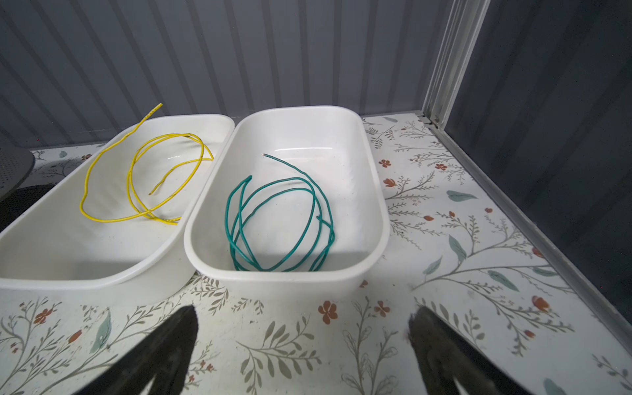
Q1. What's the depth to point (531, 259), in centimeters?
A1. 20.9 cm, roughly.

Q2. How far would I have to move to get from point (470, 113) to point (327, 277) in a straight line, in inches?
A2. About 15.5 in apart.

